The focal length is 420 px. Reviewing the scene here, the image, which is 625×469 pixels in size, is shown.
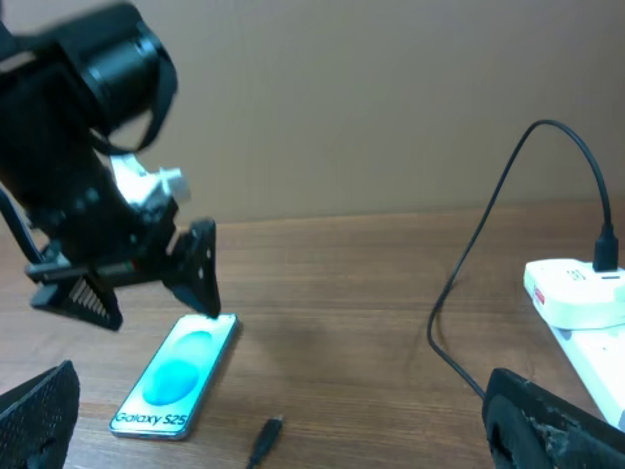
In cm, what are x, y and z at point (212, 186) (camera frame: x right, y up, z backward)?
(-16.1, 7.7, -67.2)

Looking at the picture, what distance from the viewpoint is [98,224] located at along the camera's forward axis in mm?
258

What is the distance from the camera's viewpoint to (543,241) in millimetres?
499

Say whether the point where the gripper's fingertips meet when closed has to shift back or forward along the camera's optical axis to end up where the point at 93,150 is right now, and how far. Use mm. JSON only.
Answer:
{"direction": "forward", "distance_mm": 161}

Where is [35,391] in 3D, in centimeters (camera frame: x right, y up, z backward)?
(-5.2, -3.0, -7.5)

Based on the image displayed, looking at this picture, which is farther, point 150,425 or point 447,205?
point 447,205

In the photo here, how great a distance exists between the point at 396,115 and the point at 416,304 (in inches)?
10.68

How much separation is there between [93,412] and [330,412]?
204 mm

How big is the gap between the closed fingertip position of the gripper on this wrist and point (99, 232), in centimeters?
21.3

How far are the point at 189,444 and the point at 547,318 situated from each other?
29.2 centimetres

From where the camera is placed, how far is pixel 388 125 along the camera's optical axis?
0.581m

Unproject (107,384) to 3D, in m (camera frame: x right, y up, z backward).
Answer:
(-0.190, -0.140, -0.377)

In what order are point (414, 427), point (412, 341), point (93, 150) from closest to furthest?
point (93, 150), point (414, 427), point (412, 341)

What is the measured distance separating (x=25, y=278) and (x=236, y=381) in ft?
1.503

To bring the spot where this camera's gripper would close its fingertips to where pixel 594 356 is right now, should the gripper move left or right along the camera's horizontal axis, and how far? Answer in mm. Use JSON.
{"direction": "right", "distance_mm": 203}

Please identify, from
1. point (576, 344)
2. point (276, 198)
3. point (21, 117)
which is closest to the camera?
point (21, 117)

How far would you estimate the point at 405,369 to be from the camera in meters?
0.349

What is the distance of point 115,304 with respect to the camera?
35.6 centimetres

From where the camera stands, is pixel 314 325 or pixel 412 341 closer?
pixel 412 341

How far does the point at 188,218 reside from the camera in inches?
27.85

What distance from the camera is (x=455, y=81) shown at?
1.782 ft

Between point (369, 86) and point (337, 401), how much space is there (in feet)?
1.323

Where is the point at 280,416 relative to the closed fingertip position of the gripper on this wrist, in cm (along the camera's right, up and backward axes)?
(-1.7, -10.4, -22.7)

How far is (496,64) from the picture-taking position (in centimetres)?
52.6

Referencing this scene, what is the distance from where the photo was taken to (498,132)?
22.12 inches

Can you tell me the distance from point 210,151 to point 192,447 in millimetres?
449

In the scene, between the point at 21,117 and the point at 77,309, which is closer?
the point at 21,117
